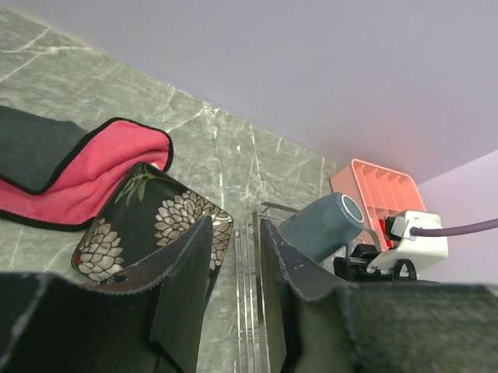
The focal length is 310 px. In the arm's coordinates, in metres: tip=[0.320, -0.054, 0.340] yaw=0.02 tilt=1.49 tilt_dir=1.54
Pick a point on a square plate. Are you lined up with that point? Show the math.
Square plate: pixel (148, 225)
Spot straight below the gripper: (93, 320)
Error right in the picture ≈ 0.039 m
Error up in the picture ≈ 0.137 m
Picture right, in the arm's axes = (cos(yaw), sin(yaw)) = (cos(0.02), sin(0.02)) = (1.000, 0.020)
Picture up, in the arm's axes = (-sin(yaw), cos(yaw)) = (-0.020, 1.000)
Move = error right × picture right + error up × picture up = 0.039 × (1.000, 0.020) + 0.137 × (-0.020, 1.000) = (0.036, 0.138) m
Target = tip + move = (0.320, -0.054) + (0.036, 0.138) = (0.356, 0.084) m
Length of the move = √(0.036² + 0.138²) = 0.143 m
Lined up (within 0.02 m)? 0.143 ≥ 0.02, so no
